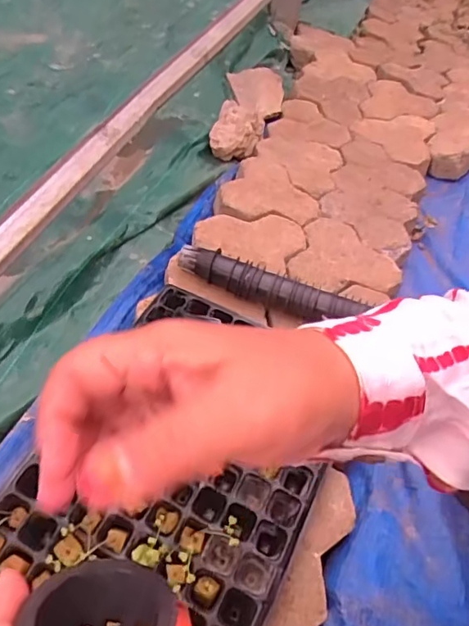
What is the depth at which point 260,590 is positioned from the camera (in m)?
0.50

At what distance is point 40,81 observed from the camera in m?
1.07

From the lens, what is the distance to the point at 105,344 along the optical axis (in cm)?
20.4

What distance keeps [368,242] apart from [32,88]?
0.75 metres

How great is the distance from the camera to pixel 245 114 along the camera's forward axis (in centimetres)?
101.0

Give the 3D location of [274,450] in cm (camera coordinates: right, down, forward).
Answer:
(1.4, 4.7, 18.6)

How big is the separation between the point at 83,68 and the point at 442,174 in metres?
0.80

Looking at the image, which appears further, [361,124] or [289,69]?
[289,69]

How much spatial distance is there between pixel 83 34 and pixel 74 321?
84.9cm

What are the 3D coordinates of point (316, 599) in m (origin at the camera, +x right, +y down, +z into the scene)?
(0.080, 0.277, 0.538)

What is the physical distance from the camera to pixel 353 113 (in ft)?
3.72

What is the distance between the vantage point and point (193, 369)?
0.19 metres

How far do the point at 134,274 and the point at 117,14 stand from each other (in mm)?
843

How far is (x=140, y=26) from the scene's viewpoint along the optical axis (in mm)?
1227

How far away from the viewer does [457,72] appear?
1.33 m

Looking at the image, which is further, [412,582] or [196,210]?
[196,210]

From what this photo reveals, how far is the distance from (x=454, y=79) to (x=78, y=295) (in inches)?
43.74

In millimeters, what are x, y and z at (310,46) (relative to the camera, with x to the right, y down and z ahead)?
(197, -688, 1324)

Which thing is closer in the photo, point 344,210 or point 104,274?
point 104,274

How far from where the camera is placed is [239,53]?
1.18m

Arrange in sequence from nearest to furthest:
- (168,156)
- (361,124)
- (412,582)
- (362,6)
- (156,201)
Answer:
(412,582)
(156,201)
(168,156)
(361,124)
(362,6)

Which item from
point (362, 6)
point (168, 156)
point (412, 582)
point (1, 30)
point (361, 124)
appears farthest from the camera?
point (362, 6)

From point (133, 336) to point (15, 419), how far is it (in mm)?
510
